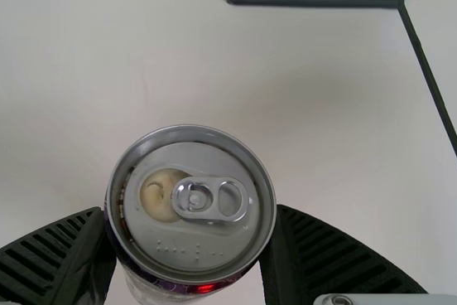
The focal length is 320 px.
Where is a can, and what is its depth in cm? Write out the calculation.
Location: (190, 200)
Endpoints: (151, 132), (224, 286)
Apparent size = √((224 - 151)² + (286 - 132)²) = 170 px
Actual size ≈ 5.8 cm
Distance from the camera = focal length × actual size / apparent size = 320 × 5.8 / 170 = 10.9 cm
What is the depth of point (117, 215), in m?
0.104
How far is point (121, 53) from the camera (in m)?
0.349
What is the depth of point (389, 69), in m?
0.458
